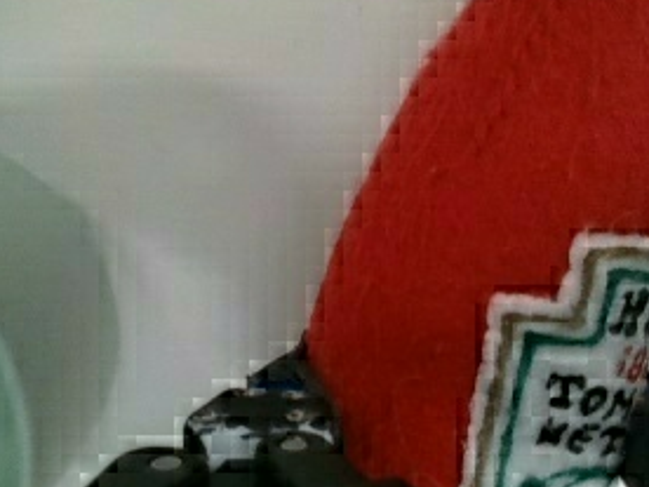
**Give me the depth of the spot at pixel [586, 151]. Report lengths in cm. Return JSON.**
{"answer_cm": 12.3}

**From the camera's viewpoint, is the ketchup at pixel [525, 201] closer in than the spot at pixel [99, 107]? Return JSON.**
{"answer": true}

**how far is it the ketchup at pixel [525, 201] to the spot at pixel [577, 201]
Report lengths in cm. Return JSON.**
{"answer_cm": 0.8}

